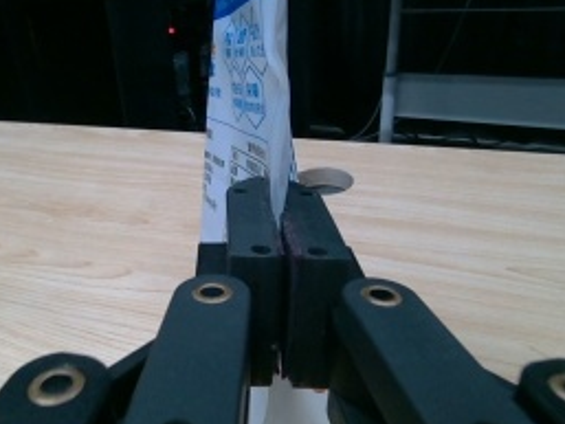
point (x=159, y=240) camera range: 33 cm.
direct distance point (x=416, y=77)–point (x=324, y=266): 157 cm.
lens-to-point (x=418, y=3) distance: 148 cm.
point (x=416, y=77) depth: 154 cm.
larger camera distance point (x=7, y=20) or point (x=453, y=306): Point (x=7, y=20).
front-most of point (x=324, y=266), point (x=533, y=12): Point (x=324, y=266).
